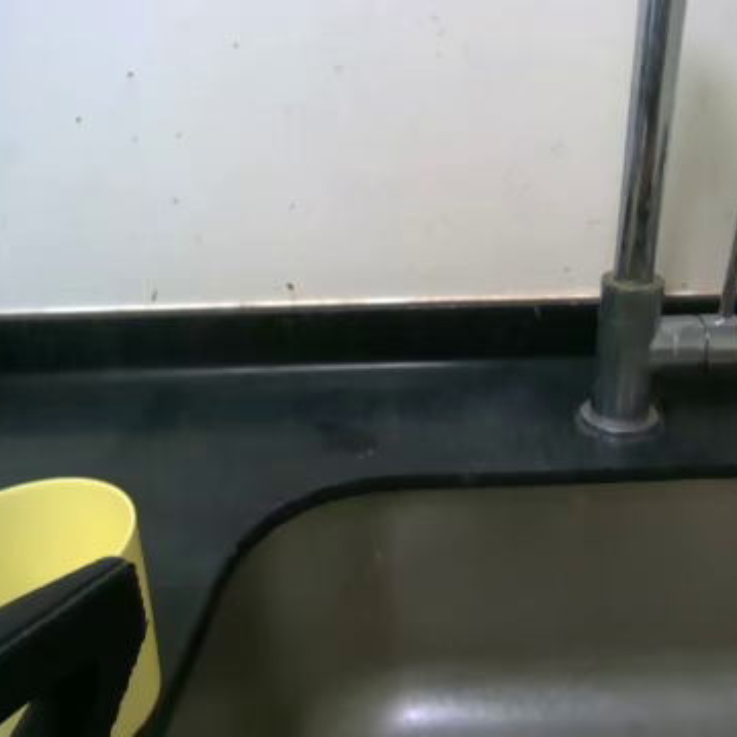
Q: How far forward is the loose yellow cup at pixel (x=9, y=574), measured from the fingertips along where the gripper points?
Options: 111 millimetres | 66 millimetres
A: 111 millimetres
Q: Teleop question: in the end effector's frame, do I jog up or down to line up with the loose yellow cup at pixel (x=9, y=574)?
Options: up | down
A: down
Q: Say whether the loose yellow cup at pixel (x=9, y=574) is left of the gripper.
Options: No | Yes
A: Yes
